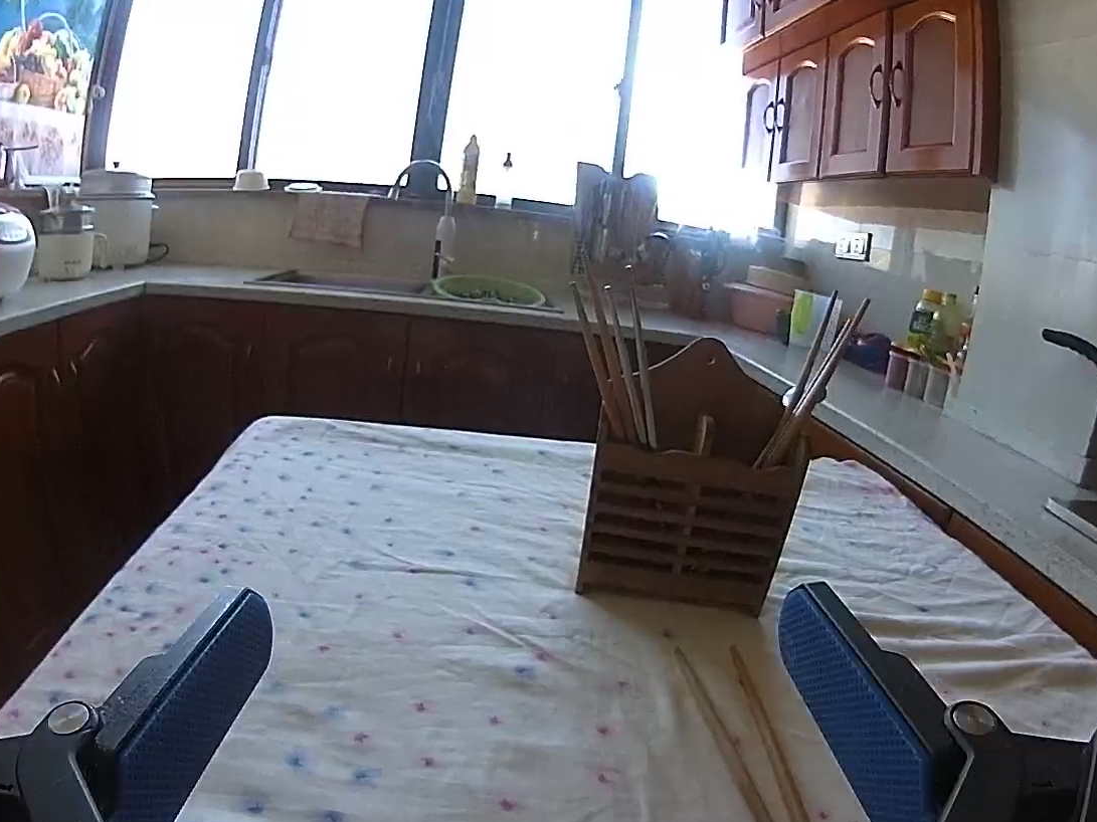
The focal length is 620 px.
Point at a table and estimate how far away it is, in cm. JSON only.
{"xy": [388, 555], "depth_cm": 44.6}
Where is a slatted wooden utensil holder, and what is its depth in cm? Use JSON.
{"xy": [688, 536], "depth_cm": 41.1}
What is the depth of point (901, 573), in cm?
48.9
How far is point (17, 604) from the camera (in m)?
0.888
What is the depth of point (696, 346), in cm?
44.4
